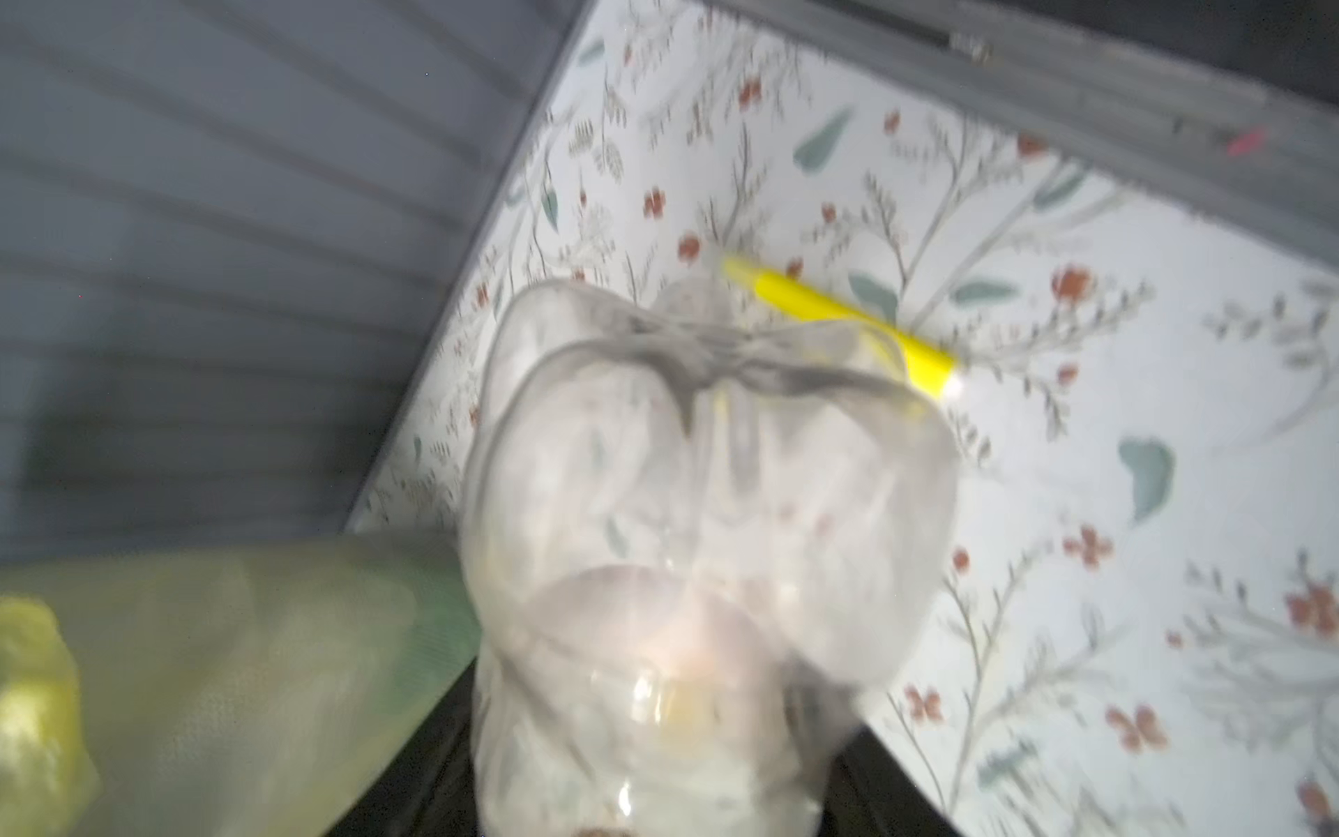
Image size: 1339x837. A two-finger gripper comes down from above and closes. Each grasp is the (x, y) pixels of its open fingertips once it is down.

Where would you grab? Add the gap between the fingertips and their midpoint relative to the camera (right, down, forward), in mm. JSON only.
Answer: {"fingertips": [[775, 349], [845, 258]], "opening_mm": 49, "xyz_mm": [78, -46, 224]}

